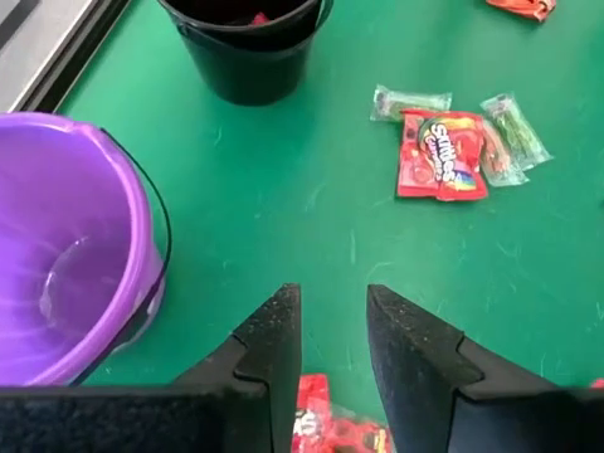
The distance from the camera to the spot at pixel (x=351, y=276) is 13.7 in.
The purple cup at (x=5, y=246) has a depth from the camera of 11.9 in.
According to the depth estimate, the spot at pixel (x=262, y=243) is 14.0 in from the camera.
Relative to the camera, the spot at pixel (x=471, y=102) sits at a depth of 15.9 in.
